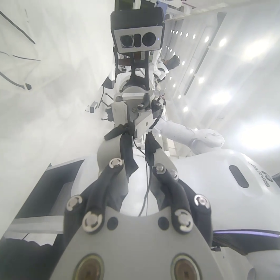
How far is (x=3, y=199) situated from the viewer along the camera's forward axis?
15.6 cm

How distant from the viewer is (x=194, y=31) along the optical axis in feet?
16.979

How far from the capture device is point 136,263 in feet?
0.158

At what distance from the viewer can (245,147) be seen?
381.0 centimetres

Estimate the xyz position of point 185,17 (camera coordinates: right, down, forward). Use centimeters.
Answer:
(207.4, -556.2, 527.2)

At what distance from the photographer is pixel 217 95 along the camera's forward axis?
4478 millimetres

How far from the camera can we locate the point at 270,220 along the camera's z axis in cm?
27.8

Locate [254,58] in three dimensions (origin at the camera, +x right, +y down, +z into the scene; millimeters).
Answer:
(3431, -2440, 3470)

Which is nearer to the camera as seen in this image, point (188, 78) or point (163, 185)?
point (163, 185)

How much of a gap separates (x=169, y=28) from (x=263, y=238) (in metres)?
8.103

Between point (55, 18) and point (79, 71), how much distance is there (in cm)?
10.6

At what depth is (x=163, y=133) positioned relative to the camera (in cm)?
55.4

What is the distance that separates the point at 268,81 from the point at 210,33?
2.965 metres

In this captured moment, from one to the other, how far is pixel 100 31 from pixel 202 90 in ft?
18.805

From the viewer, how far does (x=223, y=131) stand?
4.364m

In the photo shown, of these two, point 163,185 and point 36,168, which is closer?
point 163,185

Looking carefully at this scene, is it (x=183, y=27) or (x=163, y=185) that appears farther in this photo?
(x=183, y=27)
